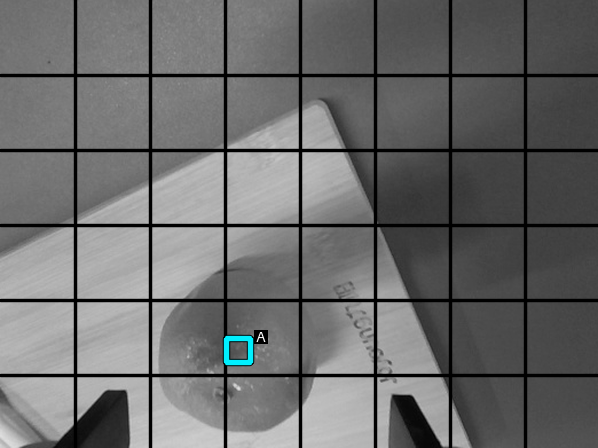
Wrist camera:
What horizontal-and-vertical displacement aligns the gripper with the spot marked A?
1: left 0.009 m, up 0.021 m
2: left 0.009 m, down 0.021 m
1

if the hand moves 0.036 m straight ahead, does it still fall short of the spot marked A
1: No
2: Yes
1

